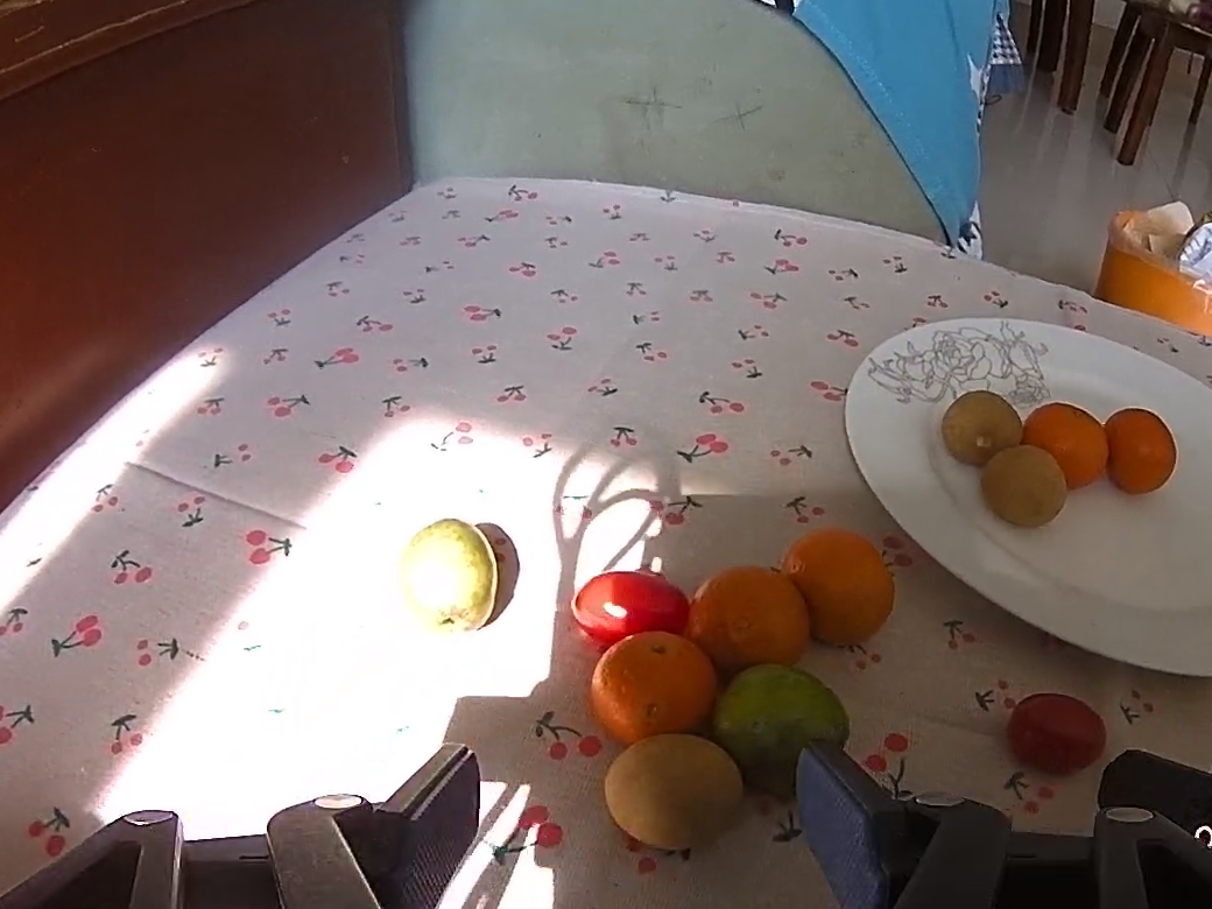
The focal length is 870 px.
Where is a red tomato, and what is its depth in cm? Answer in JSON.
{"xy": [629, 606], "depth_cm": 23.0}
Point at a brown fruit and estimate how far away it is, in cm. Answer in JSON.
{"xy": [673, 789], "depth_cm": 19.0}
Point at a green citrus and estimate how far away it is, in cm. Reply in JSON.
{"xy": [781, 714], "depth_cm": 19.6}
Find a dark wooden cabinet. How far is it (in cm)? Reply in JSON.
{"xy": [0, 237], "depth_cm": 23.4}
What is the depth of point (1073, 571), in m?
0.26
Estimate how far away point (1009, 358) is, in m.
0.35
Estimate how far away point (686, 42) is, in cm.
39.7
